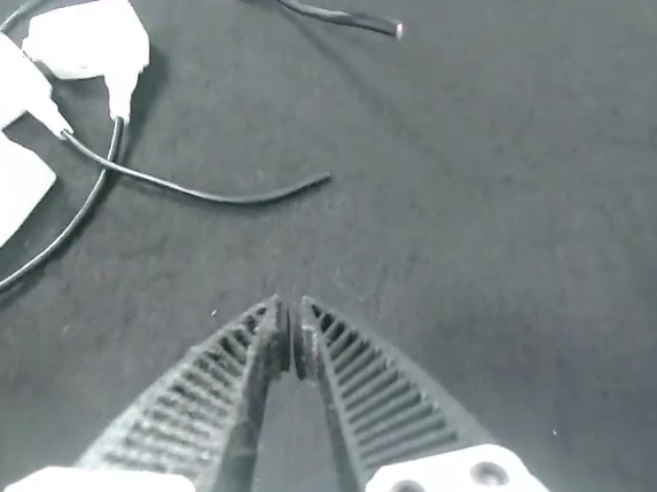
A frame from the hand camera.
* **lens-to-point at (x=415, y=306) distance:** 19.7 centimeters
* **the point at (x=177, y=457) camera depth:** 8.2 centimeters
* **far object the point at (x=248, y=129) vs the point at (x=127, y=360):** The point at (x=248, y=129)
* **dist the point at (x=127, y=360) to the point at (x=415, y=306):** 11.0 centimeters
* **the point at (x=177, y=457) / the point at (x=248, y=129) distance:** 18.1 centimeters
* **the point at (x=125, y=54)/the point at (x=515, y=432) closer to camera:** The point at (x=515, y=432)
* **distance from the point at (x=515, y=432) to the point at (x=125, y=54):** 22.6 centimeters
